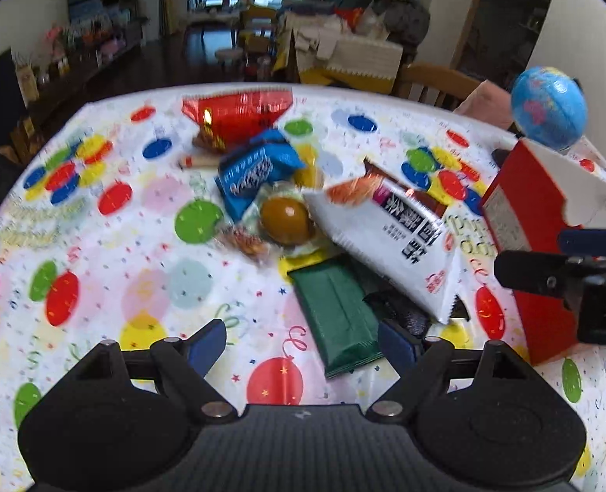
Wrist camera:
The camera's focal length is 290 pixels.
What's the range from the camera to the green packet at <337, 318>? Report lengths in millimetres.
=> The camera sees the green packet at <337, 318> at a depth of 195 millimetres.
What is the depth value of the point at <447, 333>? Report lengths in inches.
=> The point at <447, 333> appears at a camera distance of 8.0 inches.
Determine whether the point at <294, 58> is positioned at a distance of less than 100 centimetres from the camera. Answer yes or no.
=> no
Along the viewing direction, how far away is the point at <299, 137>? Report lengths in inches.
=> Seen from the camera, the point at <299, 137> lies at a depth of 13.3 inches.
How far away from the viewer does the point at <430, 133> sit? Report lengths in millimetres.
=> The distance between the lens and the point at <430, 133> is 402 millimetres.
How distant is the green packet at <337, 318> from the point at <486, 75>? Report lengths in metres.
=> distance from the point at <486, 75> to the green packet at <337, 318> is roughly 3.738 metres
